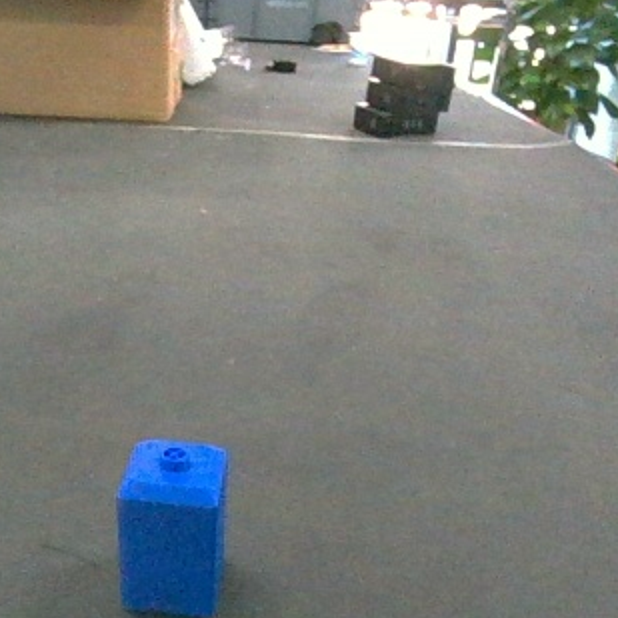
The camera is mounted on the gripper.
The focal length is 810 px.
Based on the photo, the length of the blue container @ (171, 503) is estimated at 3.2 inches.
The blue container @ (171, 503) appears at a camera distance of 13.8 inches.
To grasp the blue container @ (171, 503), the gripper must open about 1.8 inches.
